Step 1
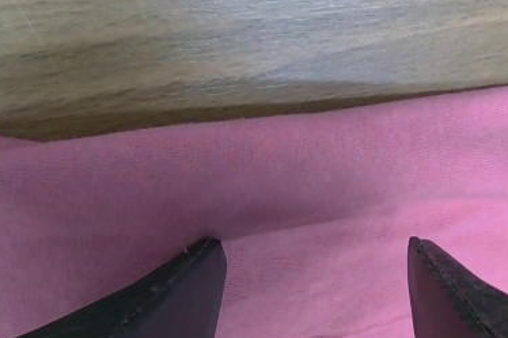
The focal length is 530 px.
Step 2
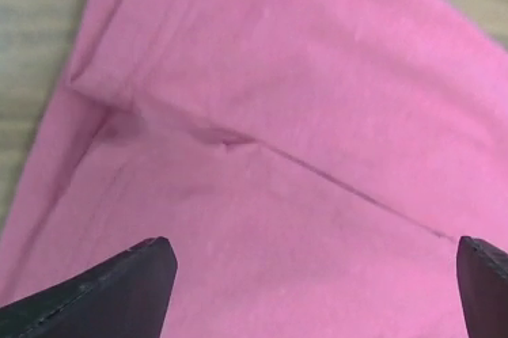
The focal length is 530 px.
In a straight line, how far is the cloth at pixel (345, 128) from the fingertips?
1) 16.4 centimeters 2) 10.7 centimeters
2
